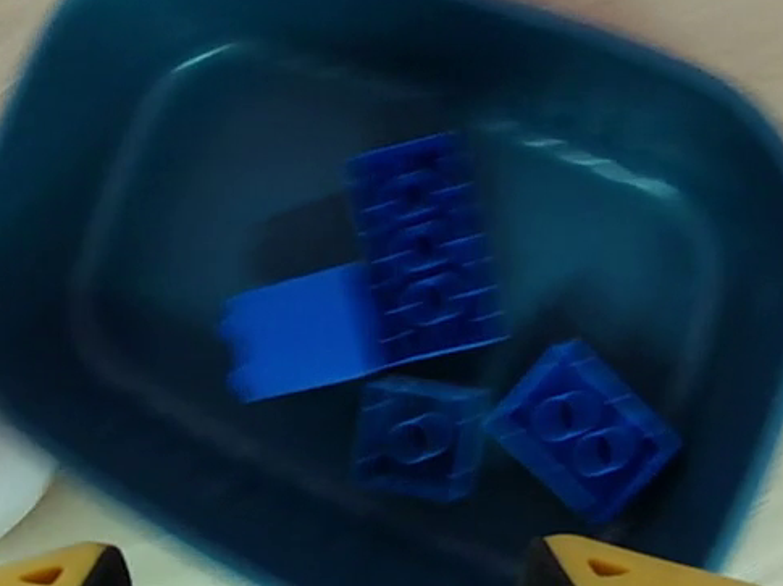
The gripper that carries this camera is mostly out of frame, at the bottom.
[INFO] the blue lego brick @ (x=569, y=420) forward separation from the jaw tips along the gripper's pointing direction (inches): 3
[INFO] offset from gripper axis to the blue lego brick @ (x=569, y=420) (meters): right: 0.07, down: 0.04
